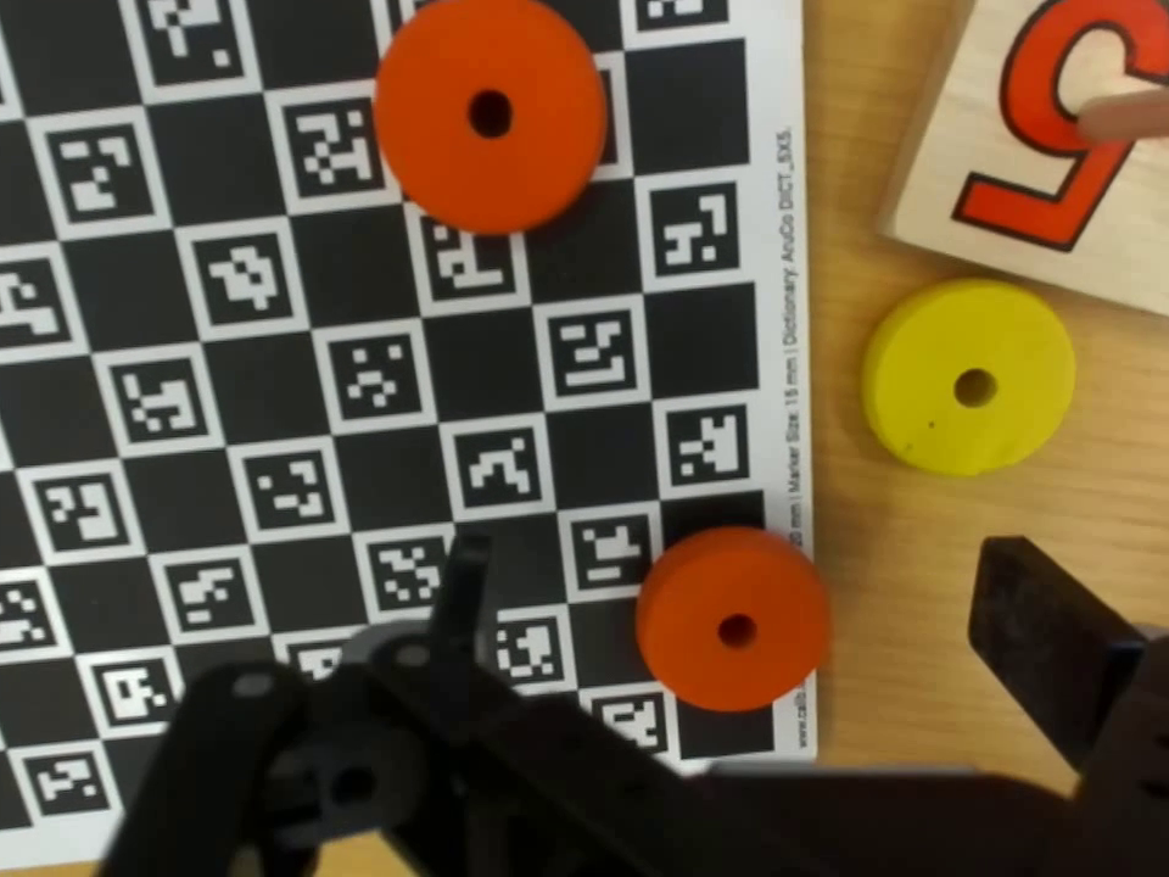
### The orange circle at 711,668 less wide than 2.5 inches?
yes

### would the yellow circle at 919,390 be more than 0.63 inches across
yes

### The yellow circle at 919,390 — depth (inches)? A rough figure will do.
6

